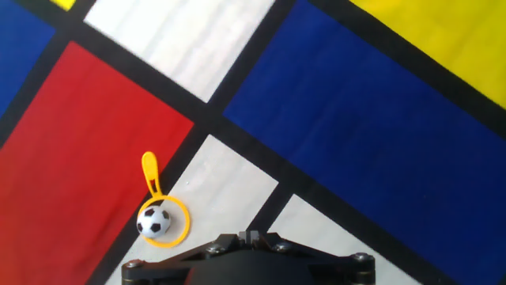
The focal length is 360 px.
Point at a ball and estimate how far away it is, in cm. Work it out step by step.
Location: (153, 218)
Opposite edges: (142, 233), (165, 211)
Apparent size = sqrt((165 - 142)^2 + (233 - 211)^2) = 32 px
True size: about 3.3 cm
Depth = focal length * true size / apparent size = 360 * 3.3 / 32 = 37.1 cm
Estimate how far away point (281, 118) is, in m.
0.405
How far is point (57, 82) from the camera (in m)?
0.412
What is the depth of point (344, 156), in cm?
40.4
